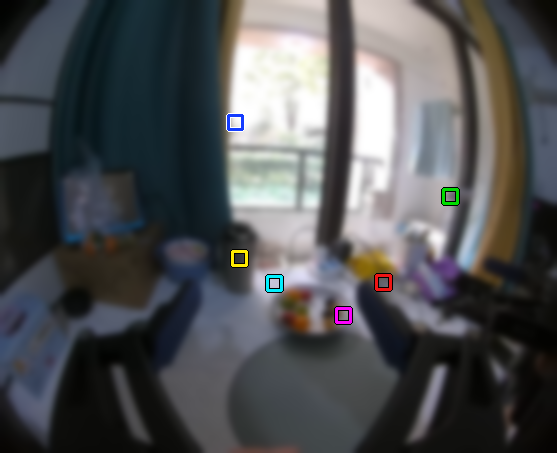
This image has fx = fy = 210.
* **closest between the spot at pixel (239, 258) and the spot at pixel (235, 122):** the spot at pixel (239, 258)
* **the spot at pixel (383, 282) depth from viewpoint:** 56.9 cm
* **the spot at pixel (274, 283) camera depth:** 57.4 cm
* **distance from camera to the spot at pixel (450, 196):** 45.8 cm
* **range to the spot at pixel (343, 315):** 42.7 cm
